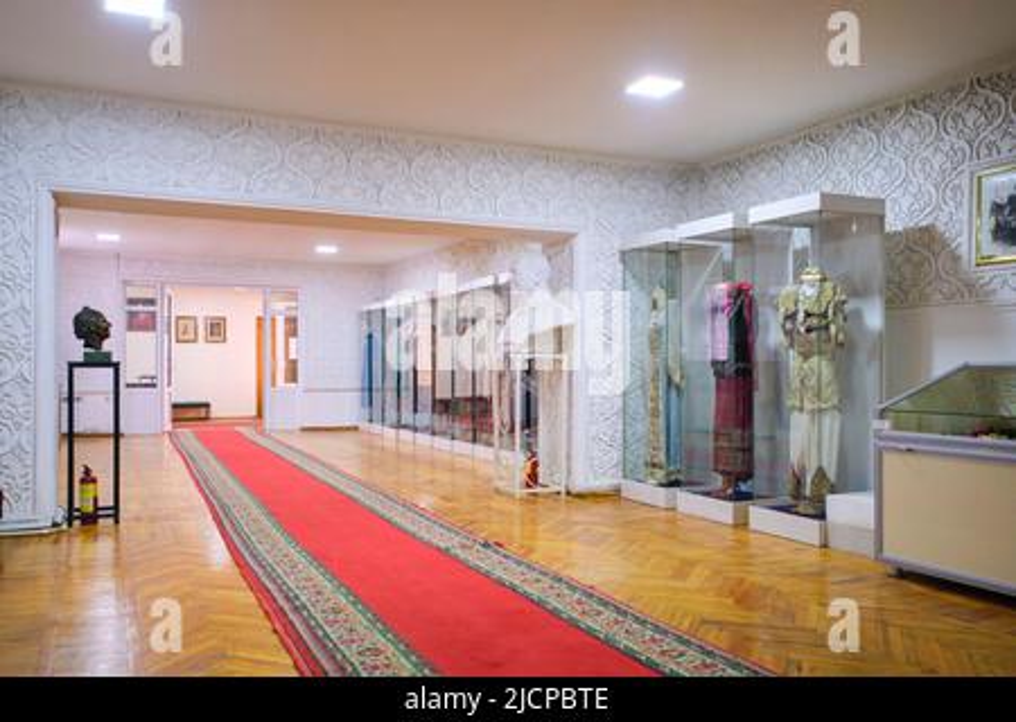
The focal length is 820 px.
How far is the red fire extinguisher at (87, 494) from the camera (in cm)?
547.3
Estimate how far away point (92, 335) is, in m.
5.535
